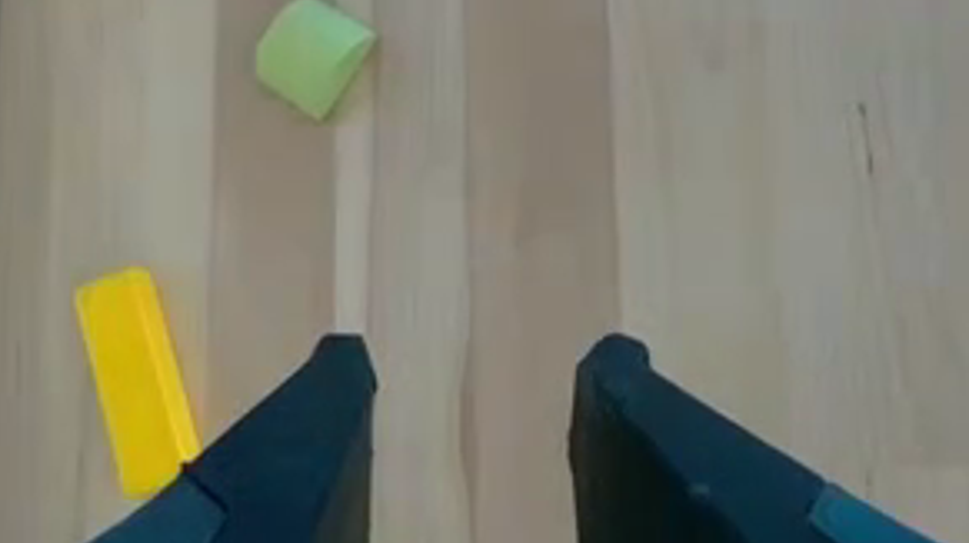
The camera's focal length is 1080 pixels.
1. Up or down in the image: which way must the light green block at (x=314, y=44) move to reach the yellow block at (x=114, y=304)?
down
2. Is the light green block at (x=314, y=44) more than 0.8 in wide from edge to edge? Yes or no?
yes
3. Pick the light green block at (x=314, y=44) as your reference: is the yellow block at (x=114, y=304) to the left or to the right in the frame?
left
